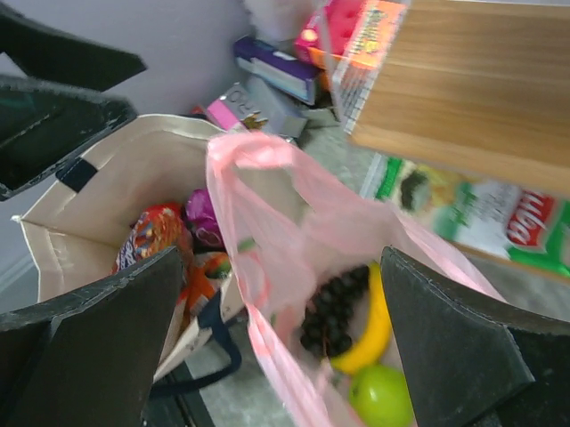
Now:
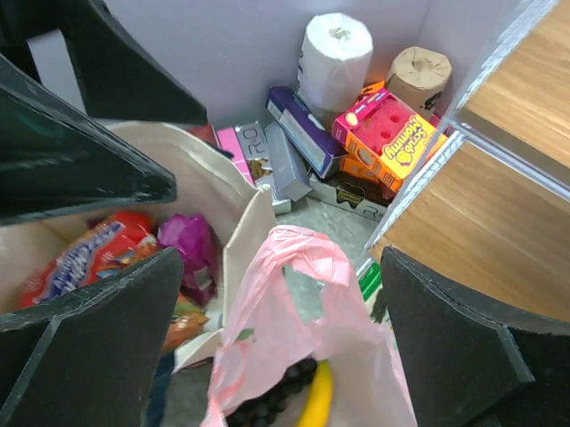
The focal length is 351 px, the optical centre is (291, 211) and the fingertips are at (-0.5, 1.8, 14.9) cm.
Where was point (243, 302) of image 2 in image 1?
[221, 212]
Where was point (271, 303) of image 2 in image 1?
[247, 207]
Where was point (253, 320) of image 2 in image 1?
[245, 229]
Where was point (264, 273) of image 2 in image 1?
[219, 180]
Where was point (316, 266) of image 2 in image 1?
[257, 157]
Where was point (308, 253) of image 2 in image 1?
[246, 149]
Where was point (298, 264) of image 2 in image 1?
[241, 163]
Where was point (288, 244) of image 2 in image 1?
[225, 147]
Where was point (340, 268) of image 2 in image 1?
[282, 152]
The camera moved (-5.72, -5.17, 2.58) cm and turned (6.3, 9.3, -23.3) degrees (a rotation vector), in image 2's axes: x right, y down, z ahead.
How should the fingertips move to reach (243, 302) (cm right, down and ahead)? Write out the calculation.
Match in image 1: (221, 212)
Lens distortion: small
Corrected for the turn = (221, 212) rotated by (-6.3, -9.3, 23.3) degrees = (158, 210)
Disparity in y = 210 - 302 = -92 px
Pixels from centre = 210 - 211 = -1 px
Depth = (focal length · move down - pixels from centre · move ahead) / disparity = (351 · (-5.17) - (-1) · 2.58) / (-92) = (-1814.67 - (-2.58)) / (-92) = -1812.09 / (-92) = 19.7 cm
Right of the camera = (x - centre x) · depth / focal length = (243 - 291) · 19.7 / 351 = -2.7 cm
Down from the camera = (y - centre y) · depth / focal length = (302 - 211) · 19.7 / 351 = 5.1 cm
Offset = (right, down, depth) - fingertips = (-2.7, 5.1, 19.7) - (-0.5, 1.8, 14.9) = (-2.2, 3.3, 4.8) cm
Would closing now pinch that exact spot? no
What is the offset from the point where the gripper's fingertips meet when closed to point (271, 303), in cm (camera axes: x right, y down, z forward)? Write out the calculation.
Match in image 1: (247, 207)
Lens distortion: small
Corrected for the turn = (247, 207) rotated by (-6.3, -9.3, 23.3) degrees = (186, 216)
Disparity in y = 216 - 303 = -87 px
Pixels from centre = 216 - 211 = 5 px
Depth = (focal length · move down - pixels from centre · move ahead) / disparity = (351 · (-5.17) - 5 · 2.58) / (-87) = (-1814.67 - 12.9) / (-87) = -1827.57 / (-87) = 21.0 cm
Right of the camera = (x - centre x) · depth / focal length = (271 - 291) · 21.0 / 351 = -1.2 cm
Down from the camera = (y - centre y) · depth / focal length = (303 - 211) · 21.0 / 351 = 5.5 cm
Offset = (right, down, depth) - fingertips = (-1.2, 5.5, 21.0) - (-0.5, 1.8, 14.9) = (-0.7, 3.7, 6.1) cm
Would closing now pinch that exact spot? no
